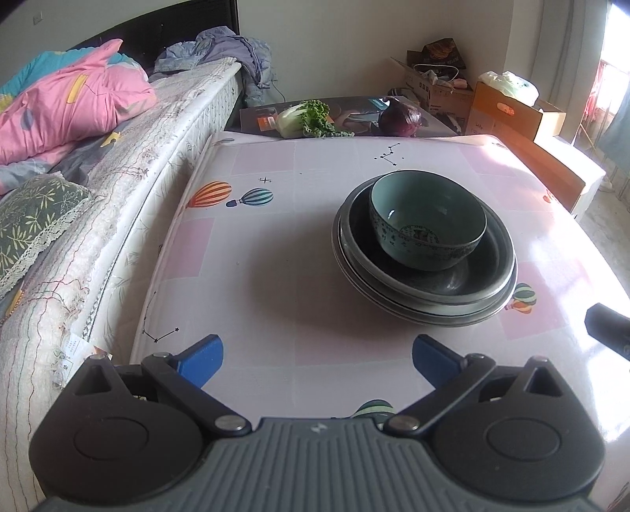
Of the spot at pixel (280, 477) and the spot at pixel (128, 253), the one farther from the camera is the spot at pixel (128, 253).
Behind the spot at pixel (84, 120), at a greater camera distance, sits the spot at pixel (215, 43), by 59.8 centimeters.
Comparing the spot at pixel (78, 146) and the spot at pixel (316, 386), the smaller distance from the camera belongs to the spot at pixel (316, 386).
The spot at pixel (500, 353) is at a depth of 22.9 centimeters.
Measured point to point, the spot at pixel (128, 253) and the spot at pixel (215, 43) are 128.2 centimeters apart.
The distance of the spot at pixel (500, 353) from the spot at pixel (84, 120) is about 85.8 centimeters.
